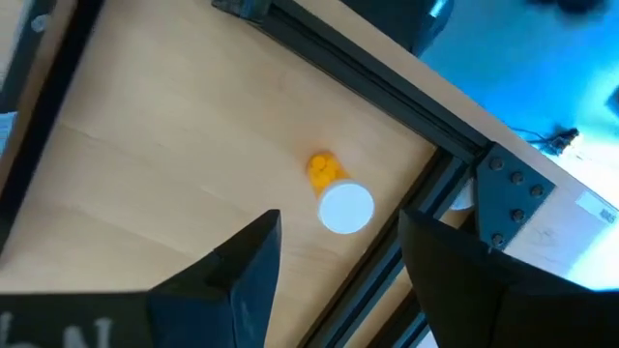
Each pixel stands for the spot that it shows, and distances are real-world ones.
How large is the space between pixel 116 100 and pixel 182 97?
0.115ft

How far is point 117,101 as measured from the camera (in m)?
0.172

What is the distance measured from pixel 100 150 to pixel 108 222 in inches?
1.82

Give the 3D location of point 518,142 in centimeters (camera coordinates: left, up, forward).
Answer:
(-15.0, 2.2, 22.1)

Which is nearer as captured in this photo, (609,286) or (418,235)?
(418,235)

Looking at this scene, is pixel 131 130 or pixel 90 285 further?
pixel 90 285

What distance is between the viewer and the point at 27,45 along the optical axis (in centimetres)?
12.5

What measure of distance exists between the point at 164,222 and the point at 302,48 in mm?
135

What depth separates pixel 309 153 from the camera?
200 mm

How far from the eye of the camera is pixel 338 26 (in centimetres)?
17.6

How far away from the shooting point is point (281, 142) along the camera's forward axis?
0.195 metres

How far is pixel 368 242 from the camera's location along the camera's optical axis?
0.229 metres

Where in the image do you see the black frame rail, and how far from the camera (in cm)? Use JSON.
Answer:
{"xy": [387, 88], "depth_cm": 17.8}

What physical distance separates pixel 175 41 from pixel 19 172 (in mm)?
113

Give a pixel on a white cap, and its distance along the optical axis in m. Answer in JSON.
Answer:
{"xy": [338, 197], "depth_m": 0.144}

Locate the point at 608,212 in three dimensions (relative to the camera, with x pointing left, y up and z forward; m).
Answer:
(-0.255, -0.033, 0.262)

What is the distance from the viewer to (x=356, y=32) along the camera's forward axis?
179 mm

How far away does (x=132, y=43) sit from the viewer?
16.4 cm
